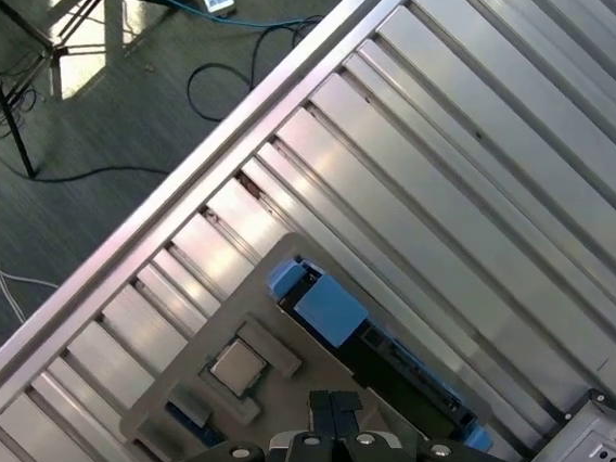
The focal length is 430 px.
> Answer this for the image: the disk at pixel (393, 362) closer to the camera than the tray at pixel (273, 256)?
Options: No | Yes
Yes
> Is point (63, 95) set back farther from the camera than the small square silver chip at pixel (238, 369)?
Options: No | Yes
Yes
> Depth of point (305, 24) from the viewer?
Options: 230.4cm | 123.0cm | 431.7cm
123.0cm
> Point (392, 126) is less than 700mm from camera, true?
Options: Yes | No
Yes
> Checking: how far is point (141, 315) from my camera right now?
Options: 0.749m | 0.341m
0.341m
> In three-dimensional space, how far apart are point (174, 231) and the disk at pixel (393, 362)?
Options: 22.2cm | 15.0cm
22.2cm
